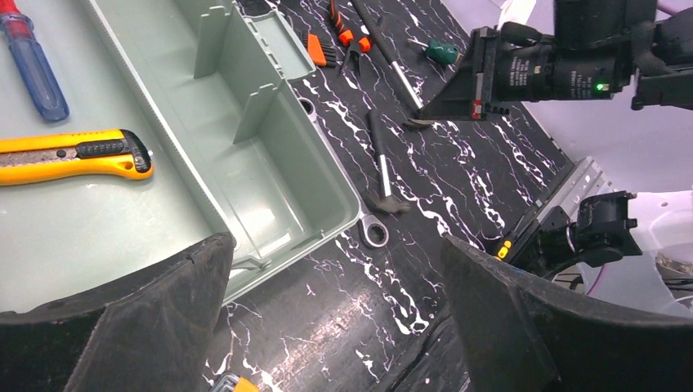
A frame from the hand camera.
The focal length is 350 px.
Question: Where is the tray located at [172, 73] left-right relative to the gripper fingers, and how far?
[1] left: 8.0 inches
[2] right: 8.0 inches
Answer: [1]

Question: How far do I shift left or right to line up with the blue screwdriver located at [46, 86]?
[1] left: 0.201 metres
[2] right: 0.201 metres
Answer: [1]

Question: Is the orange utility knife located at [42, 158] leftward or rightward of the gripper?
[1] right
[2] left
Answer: [2]

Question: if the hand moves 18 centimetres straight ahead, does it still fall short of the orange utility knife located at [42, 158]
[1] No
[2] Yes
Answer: [1]

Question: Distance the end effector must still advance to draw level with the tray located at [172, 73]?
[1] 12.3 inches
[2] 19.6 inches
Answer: [1]

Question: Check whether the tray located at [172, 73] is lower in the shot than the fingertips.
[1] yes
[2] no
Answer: [2]

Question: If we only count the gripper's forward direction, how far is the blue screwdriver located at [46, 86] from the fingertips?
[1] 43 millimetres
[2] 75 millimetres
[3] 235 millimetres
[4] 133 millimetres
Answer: [4]

